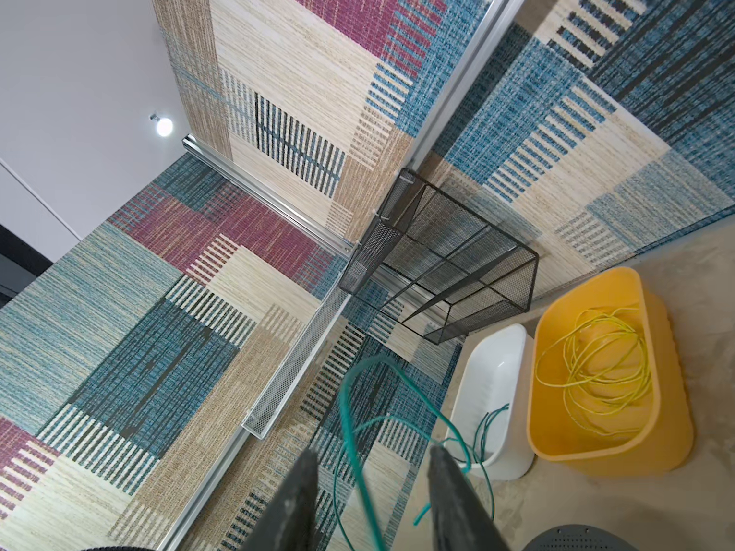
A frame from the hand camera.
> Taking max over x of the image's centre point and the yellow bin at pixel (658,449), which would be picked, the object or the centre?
The object
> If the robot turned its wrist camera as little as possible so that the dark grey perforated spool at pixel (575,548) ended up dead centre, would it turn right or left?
Right
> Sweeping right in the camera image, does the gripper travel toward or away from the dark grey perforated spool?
Toward
